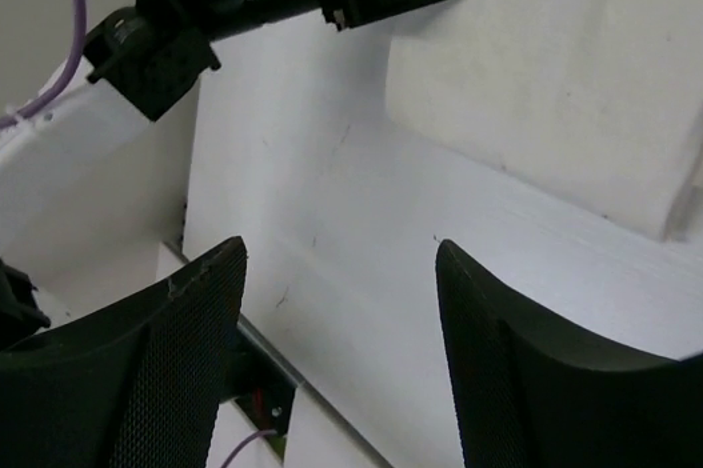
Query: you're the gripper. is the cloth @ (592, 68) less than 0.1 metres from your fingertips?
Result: no
